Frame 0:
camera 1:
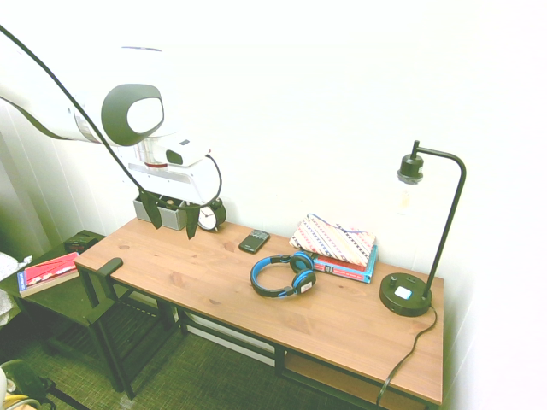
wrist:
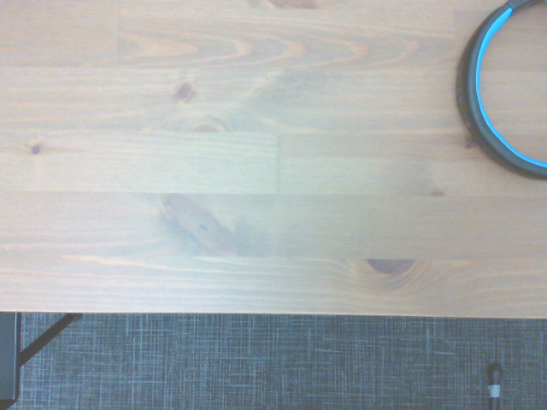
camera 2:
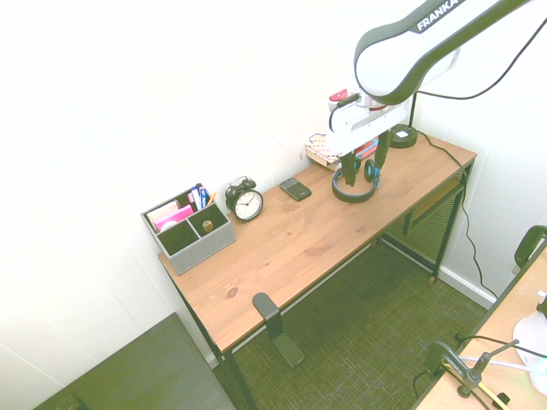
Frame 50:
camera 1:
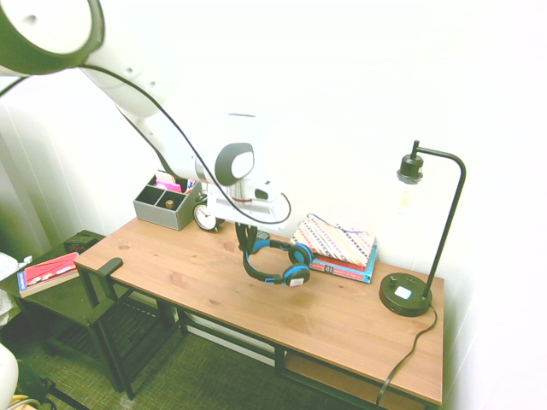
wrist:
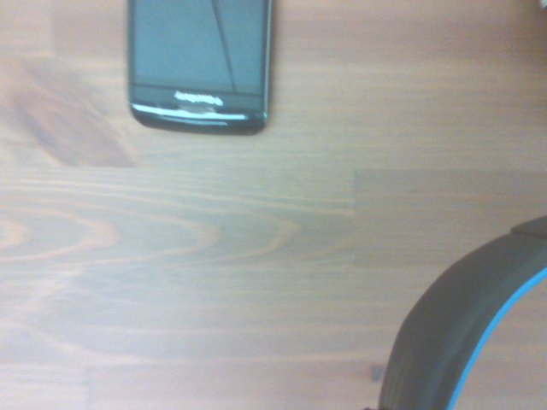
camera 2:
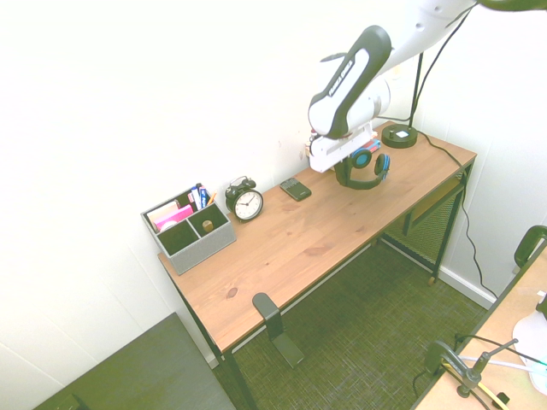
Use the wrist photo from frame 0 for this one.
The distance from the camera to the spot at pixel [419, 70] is 38 cm.
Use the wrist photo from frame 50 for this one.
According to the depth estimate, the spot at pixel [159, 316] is 24 cm from the camera.
